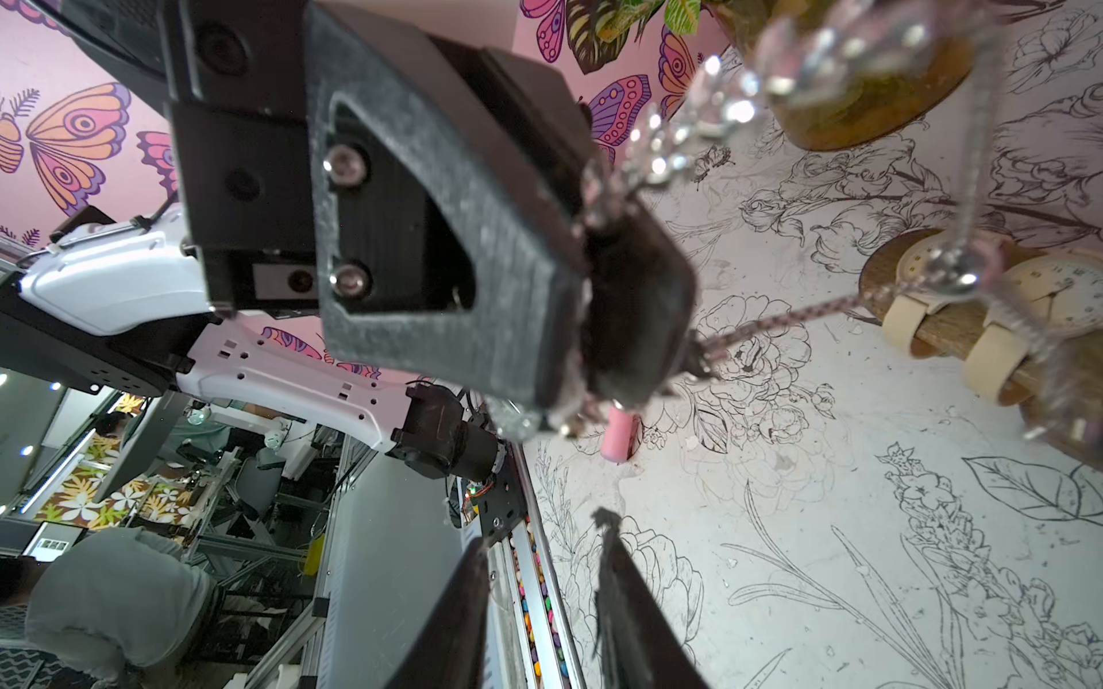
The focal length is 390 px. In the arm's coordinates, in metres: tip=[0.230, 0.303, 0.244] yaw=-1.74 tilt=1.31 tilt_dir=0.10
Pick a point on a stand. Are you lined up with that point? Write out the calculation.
Stand: at (955, 337)
Spot straight below the gripper: (839, 653)
Error right in the picture ≈ 0.115 m
Error up in the picture ≈ 0.097 m
Picture right, in the arm's axes = (cos(yaw), sin(yaw)) = (cos(-1.74), sin(-1.74)) = (-0.168, -0.986)
Picture up, in the arm's axes = (-sin(yaw), cos(yaw)) = (0.986, -0.168)
Move = error right * picture right + error up * picture up = 0.115 * (-0.168, -0.986) + 0.097 * (0.986, -0.168) = (0.076, -0.130) m
Target = tip + move = (0.230, 0.303) + (0.076, -0.130) = (0.306, 0.173) m
Length of the move = sqrt(0.076^2 + (-0.130)^2) = 0.151 m
Lined up (within 0.02 m)? 0.151 >= 0.02, so no
